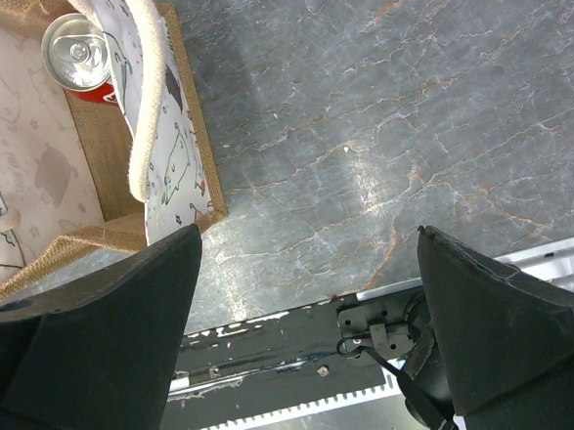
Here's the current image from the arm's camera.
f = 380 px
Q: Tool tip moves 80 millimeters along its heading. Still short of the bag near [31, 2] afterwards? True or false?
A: true
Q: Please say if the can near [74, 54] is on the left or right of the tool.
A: left
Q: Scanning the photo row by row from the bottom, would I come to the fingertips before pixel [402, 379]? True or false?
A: false
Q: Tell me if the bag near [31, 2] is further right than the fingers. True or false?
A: false
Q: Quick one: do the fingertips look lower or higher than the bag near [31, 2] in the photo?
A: lower
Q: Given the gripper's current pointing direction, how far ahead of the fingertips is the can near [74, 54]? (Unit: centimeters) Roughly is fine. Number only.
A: 17
